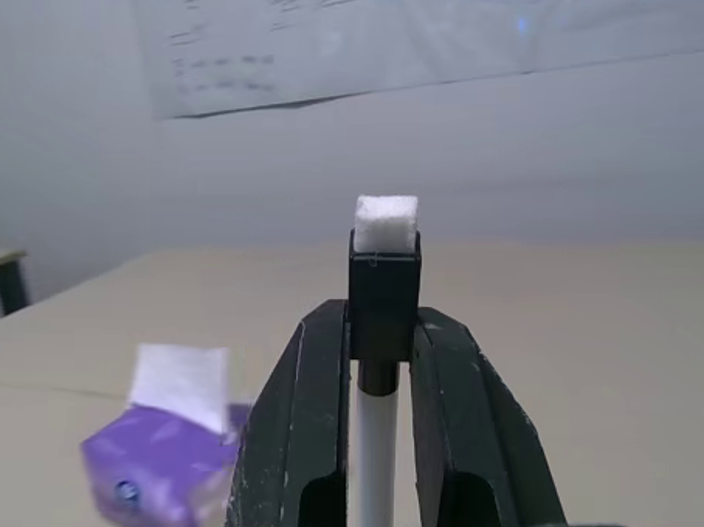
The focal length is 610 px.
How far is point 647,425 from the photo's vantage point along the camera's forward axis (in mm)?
477

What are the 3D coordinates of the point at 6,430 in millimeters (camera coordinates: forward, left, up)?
(546, 323, -156)

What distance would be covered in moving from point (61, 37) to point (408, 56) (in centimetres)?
91.1

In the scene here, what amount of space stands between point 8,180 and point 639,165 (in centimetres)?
167.8

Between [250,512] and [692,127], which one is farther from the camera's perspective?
[692,127]

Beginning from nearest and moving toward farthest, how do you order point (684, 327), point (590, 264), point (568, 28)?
point (684, 327), point (590, 264), point (568, 28)

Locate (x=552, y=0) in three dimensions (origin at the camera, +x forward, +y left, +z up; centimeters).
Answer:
(120.7, -38.8, 51.1)

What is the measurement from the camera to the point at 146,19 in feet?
4.735

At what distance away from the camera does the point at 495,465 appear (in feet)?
0.266

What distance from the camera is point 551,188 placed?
1329mm

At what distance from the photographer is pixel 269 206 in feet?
5.044

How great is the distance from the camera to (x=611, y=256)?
91.6 centimetres

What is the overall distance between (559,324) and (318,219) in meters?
0.896

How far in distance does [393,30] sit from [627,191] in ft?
1.942

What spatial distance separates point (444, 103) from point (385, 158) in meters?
0.180

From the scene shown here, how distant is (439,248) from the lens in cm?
106.5

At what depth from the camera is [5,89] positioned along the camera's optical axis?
1.637 meters

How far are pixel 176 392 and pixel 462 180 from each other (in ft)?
3.498

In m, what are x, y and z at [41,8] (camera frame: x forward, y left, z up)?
(1.516, 0.800, 0.658)

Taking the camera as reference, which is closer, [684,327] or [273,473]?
[273,473]

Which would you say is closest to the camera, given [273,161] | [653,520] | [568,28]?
[653,520]

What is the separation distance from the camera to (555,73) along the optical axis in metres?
1.249

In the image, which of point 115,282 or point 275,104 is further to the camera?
point 275,104
